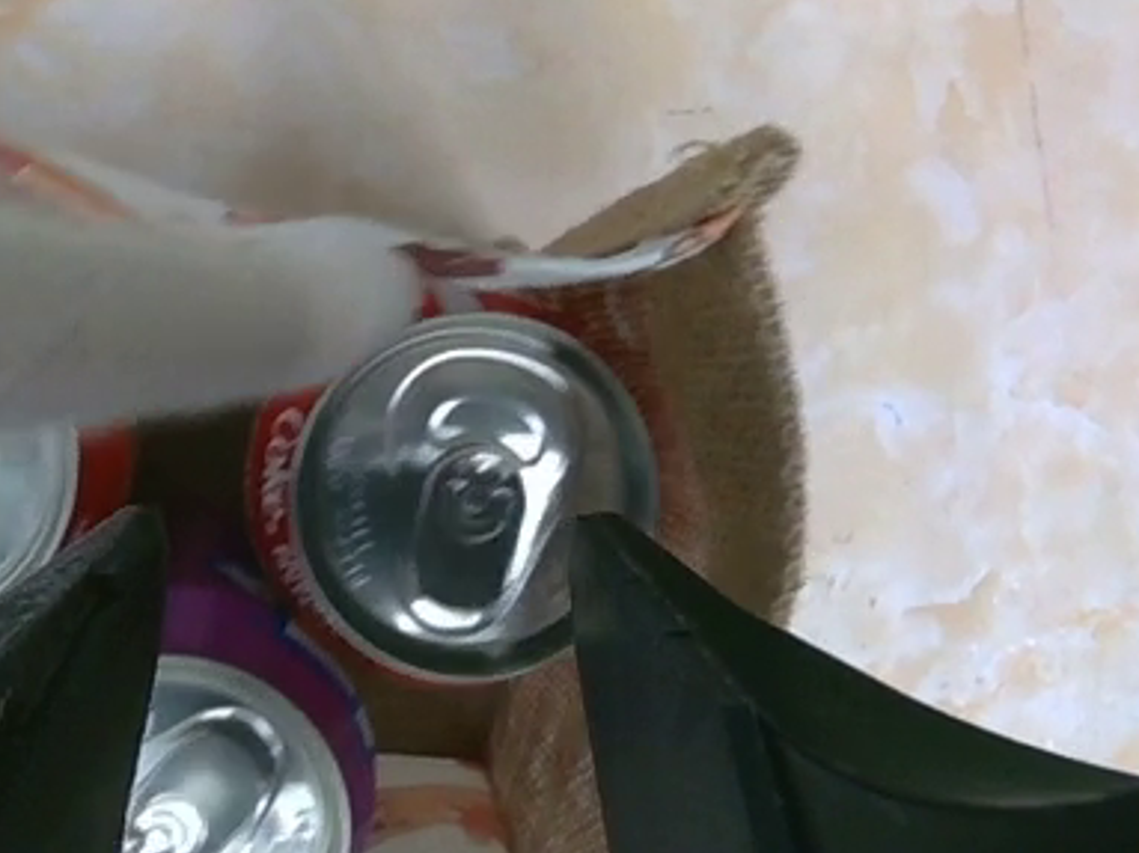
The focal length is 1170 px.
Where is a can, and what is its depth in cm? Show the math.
Pixel: (420, 485)
Edges: (289, 595), (639, 409)
Apparent size = √((639 − 289)² + (595 − 409)²) = 396 px
Physical size ≈ 5.8 cm
Distance from the camera = focal length × physical size / apparent size = 1170 × 5.8 / 396 = 17.1 cm
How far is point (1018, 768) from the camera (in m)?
0.071
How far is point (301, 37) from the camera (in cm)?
27.7
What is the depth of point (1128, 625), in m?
0.313
